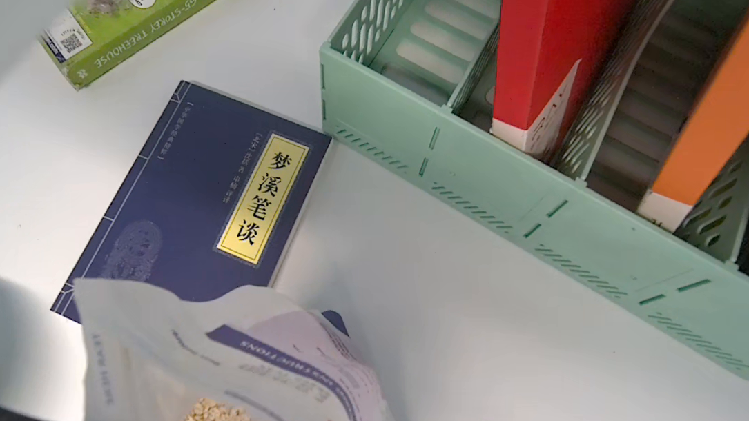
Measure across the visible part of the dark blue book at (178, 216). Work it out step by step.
Physical size ≈ 13.2 cm
Edges: (122, 184), (275, 271)
Size in pixels = √((275 - 122)² + (271 - 184)²) = 176 px
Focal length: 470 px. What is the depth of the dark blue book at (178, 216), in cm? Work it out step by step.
Distance from the camera = focal length × physical size / size in pixels = 470 × 13.2 / 176 = 35.2 cm
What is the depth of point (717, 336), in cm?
28.0
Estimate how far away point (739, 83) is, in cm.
17.4
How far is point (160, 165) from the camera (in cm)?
35.2
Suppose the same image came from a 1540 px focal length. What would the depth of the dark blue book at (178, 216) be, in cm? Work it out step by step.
Distance from the camera = focal length × physical size / size in pixels = 1540 × 13.2 / 176 = 115.5 cm
